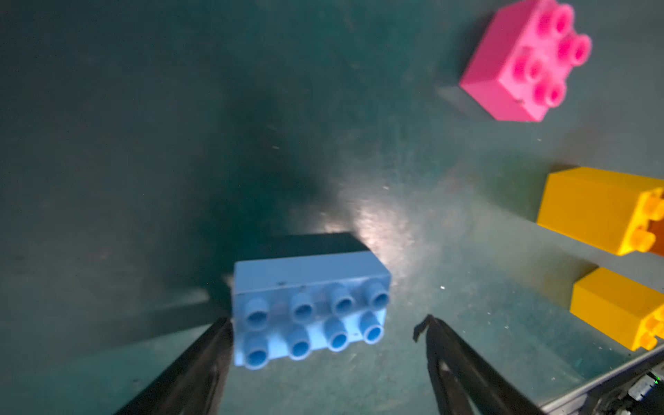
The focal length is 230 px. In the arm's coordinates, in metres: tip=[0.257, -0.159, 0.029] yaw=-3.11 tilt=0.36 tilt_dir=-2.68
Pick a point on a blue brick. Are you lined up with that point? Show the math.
Blue brick: pixel (309, 309)
Going straight down, the gripper lands at: (329, 333)
Error right in the picture ≈ -0.009 m
Error up in the picture ≈ 0.015 m
Picture right, in the arm's axes = (cos(yaw), sin(yaw)) = (cos(-3.11), sin(-3.11)) = (-1.000, -0.032)
Picture up, in the arm's axes = (-sin(yaw), cos(yaw)) = (0.032, -1.000)
Move = error right * picture right + error up * picture up = -0.009 * (-1.000, -0.032) + 0.015 * (0.032, -1.000) = (0.009, -0.015) m
Goal = tip + move = (0.257, -0.159) + (0.009, -0.015) = (0.266, -0.174) m
Distance to move = sqrt(0.009^2 + (-0.015)^2) = 0.017 m
Lined up (within 0.02 m)? 0.017 < 0.02, so yes
